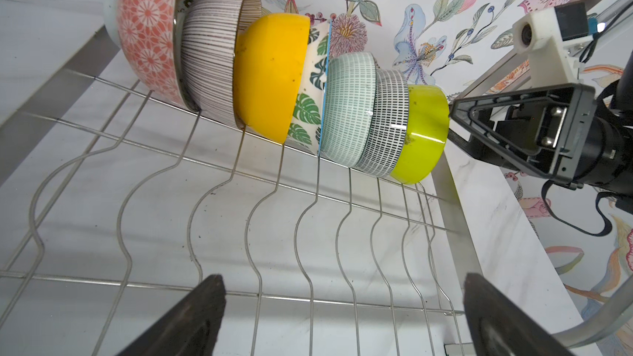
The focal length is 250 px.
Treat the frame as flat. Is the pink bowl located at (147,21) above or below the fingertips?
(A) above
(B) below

A

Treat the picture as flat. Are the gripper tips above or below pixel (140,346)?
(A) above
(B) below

A

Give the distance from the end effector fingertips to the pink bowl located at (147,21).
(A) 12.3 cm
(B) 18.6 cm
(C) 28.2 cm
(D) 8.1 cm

B

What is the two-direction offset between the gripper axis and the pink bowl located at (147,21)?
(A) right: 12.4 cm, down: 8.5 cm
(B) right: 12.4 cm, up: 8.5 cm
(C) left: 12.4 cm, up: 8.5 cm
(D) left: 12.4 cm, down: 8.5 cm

C

